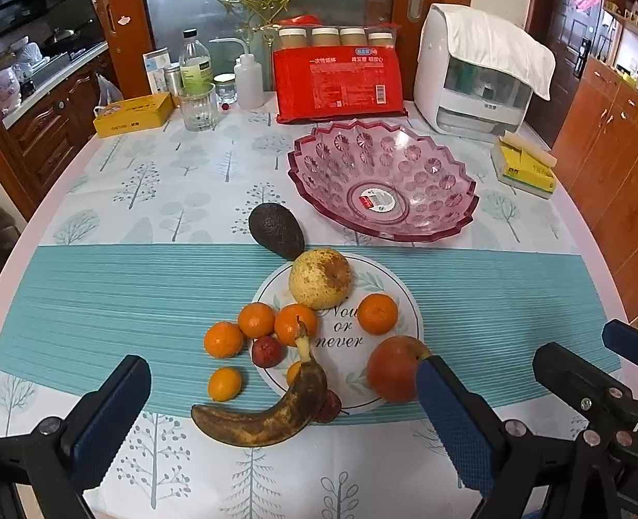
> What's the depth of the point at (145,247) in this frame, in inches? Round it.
Approximately 16 in.
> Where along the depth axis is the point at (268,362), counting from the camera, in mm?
Depth: 305 mm.
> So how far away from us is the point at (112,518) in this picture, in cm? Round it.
I'd estimate 19 cm.
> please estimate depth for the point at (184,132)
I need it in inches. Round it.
Close to 23 in.
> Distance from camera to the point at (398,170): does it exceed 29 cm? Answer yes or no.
Yes
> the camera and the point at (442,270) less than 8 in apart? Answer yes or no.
No
